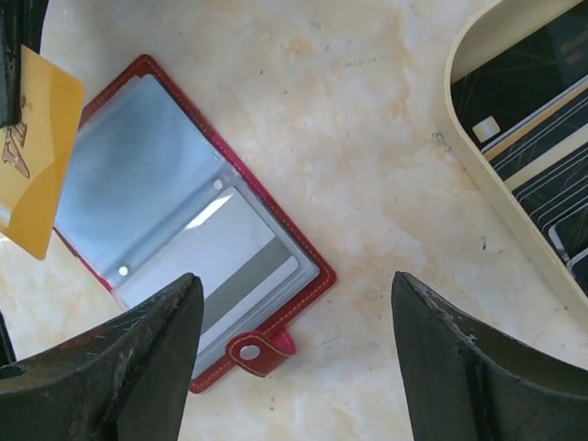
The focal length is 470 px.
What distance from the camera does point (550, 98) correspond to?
0.215 metres

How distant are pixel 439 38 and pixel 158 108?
147mm

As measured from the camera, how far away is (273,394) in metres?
0.259

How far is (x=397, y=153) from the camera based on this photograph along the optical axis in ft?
0.790

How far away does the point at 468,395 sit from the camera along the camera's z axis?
0.081 meters

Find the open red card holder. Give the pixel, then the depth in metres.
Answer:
(193, 245), 0.244 metres

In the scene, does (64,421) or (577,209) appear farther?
(577,209)

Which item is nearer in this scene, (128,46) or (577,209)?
(577,209)

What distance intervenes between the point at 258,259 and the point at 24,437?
184 mm

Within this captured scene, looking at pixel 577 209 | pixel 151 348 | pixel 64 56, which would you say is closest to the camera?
pixel 151 348

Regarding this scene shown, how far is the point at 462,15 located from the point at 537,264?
5.06 inches

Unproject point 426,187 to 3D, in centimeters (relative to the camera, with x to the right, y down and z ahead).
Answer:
(6.8, -1.7, 24.0)

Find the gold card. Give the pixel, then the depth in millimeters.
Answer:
[24, 166], 196 millimeters

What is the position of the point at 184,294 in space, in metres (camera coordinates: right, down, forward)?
(-0.029, 0.019, 0.126)

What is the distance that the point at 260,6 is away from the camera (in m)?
0.245

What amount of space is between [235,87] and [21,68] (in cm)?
10.0

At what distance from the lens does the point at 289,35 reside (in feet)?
0.799

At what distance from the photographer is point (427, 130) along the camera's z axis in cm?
23.8

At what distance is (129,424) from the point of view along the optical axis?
8.8 cm
